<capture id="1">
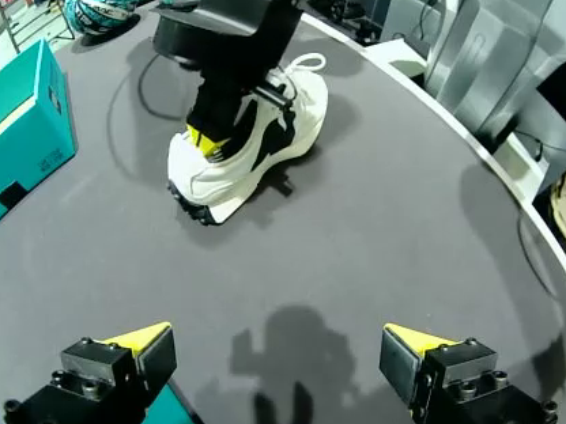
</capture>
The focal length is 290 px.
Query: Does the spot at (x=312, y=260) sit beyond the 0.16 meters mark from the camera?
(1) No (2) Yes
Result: (2) Yes
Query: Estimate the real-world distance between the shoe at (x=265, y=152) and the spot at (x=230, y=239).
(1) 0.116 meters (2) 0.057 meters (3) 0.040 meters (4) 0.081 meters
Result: (1) 0.116 meters
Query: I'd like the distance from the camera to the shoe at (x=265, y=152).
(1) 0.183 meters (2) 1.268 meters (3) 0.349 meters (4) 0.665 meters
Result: (3) 0.349 meters
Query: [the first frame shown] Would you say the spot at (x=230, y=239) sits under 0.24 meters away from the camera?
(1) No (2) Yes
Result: (1) No
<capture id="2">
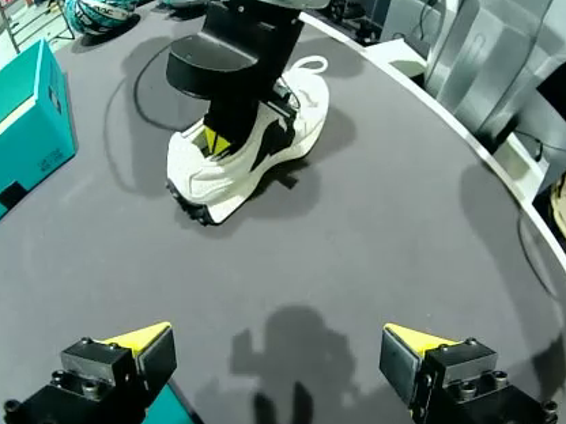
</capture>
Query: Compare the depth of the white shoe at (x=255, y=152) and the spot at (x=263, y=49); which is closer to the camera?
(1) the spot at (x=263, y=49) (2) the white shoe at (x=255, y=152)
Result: (1) the spot at (x=263, y=49)
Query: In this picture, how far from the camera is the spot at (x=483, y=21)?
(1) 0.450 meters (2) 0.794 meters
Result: (1) 0.450 meters
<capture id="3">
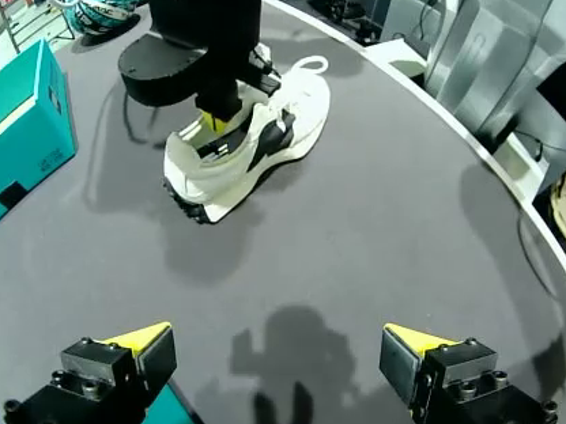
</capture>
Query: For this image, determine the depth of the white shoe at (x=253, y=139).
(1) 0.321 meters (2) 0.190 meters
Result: (1) 0.321 meters
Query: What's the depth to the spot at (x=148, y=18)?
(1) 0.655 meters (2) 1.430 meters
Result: (1) 0.655 meters
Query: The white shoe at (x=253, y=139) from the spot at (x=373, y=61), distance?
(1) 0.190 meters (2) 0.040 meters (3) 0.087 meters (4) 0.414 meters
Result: (4) 0.414 meters
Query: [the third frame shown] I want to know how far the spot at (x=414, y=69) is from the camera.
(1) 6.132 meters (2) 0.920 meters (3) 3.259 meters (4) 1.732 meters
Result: (2) 0.920 meters
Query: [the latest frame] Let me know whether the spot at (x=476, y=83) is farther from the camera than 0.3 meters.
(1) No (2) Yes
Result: (2) Yes
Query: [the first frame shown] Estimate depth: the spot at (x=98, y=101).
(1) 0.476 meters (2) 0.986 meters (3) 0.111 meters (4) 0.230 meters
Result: (1) 0.476 meters
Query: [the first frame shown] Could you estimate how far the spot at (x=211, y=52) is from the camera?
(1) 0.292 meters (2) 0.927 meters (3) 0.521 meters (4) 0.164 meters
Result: (4) 0.164 meters
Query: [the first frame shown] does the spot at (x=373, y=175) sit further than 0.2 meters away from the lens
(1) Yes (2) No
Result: (1) Yes
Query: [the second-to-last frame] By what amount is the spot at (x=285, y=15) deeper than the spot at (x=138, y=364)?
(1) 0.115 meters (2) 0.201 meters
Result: (1) 0.115 meters
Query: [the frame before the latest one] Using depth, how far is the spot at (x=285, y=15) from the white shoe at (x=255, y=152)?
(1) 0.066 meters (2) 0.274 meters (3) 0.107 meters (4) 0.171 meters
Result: (4) 0.171 meters
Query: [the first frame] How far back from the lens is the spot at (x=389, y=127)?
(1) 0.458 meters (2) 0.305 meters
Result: (1) 0.458 meters
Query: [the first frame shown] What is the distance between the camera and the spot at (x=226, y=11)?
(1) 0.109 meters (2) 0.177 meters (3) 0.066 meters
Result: (2) 0.177 meters
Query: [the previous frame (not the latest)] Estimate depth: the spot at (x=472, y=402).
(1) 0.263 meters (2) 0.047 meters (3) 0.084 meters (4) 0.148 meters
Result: (2) 0.047 meters
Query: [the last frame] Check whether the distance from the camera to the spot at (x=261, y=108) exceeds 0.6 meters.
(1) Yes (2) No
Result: (2) No
